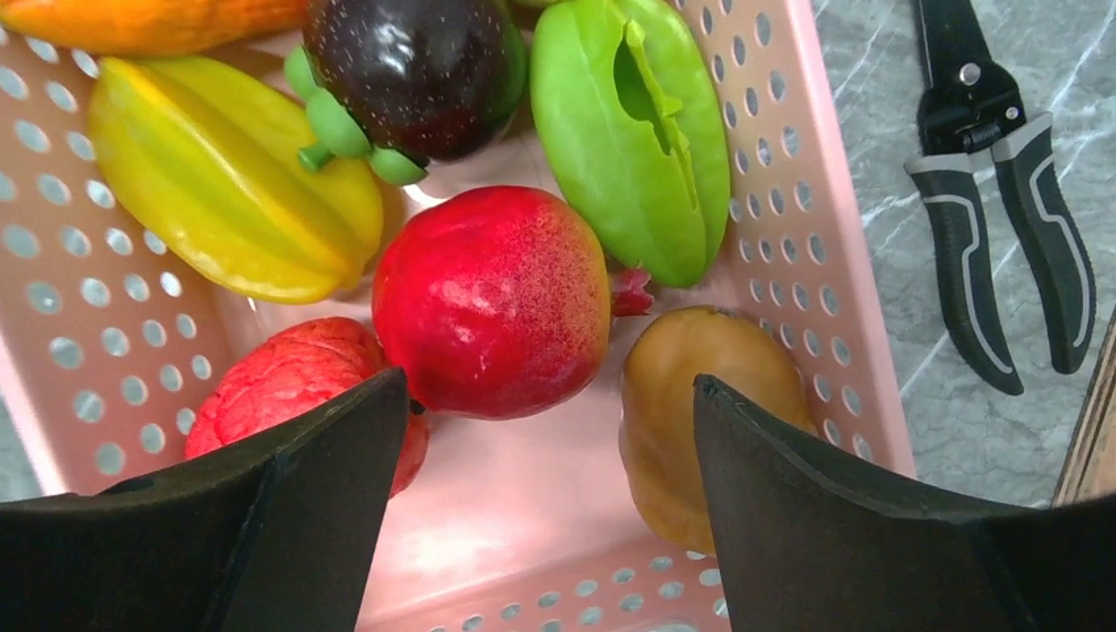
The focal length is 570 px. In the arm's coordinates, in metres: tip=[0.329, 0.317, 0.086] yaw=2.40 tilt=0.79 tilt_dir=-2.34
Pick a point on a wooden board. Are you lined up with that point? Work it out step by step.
Wooden board: at (1086, 481)
Going straight down, the gripper lands at: (546, 382)
Error right in the picture ≈ 0.223 m
Error up in the picture ≈ -0.058 m
Picture right, in the arm's axes = (cos(yaw), sin(yaw)) = (cos(2.40), sin(2.40)) = (-0.737, 0.675)
Picture up, in the arm's axes = (-sin(yaw), cos(yaw)) = (-0.675, -0.737)
Move = error right × picture right + error up × picture up = 0.223 × (-0.737, 0.675) + (-0.058) × (-0.675, -0.737) = (-0.125, 0.193) m
New position = tip + move = (0.329, 0.317) + (-0.125, 0.193) = (0.204, 0.510) m
Length of the move = √((-0.125)² + 0.193²) = 0.230 m
Lined up (within 0.02 m)? 0.230 ≥ 0.02, so no
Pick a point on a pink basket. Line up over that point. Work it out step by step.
Pink basket: at (521, 549)
Going straight down, the gripper lands at: (546, 382)
Error right in the picture ≈ -0.011 m
Error up in the picture ≈ -0.084 m
Picture right, in the arm's axes = (cos(yaw), sin(yaw)) = (cos(2.40), sin(2.40)) = (-0.737, 0.675)
Picture up, in the arm's axes = (-sin(yaw), cos(yaw)) = (-0.675, -0.737)
Move = error right × picture right + error up × picture up = -0.011 × (-0.737, 0.675) + (-0.084) × (-0.675, -0.737) = (0.065, 0.054) m
New position = tip + move = (0.329, 0.317) + (0.065, 0.054) = (0.394, 0.371) m
Length of the move = √(0.065² + 0.054²) = 0.085 m
Lined up before moving (within 0.02 m)? 0.085 ≥ 0.02, so no
